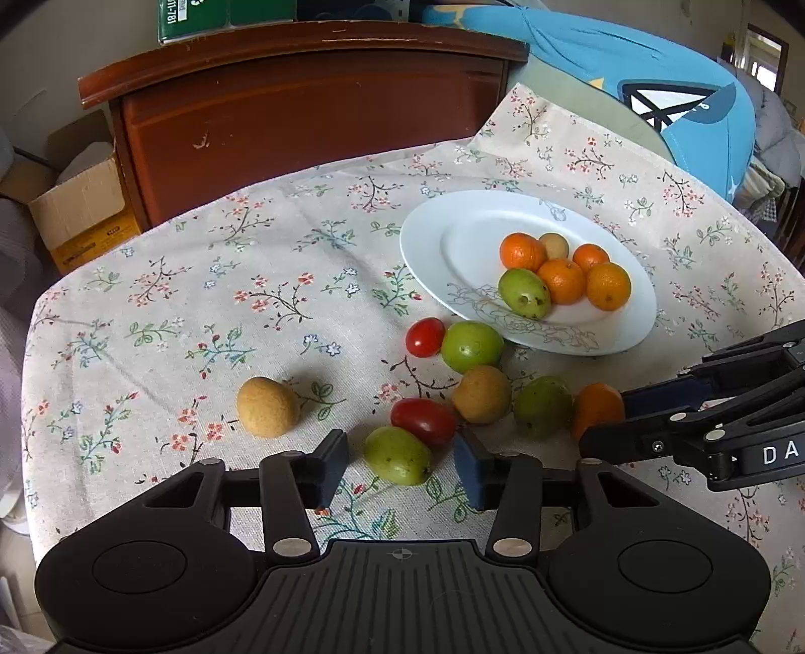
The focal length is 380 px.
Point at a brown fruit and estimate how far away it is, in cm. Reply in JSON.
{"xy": [267, 407], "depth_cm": 15.6}
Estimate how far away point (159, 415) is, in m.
0.170
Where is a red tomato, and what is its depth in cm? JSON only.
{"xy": [423, 419], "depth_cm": 16.6}
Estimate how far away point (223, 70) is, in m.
0.220
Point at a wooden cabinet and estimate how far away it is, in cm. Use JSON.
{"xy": [313, 115], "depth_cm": 30.4}
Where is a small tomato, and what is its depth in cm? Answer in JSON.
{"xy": [425, 336], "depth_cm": 20.2}
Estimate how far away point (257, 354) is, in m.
0.204
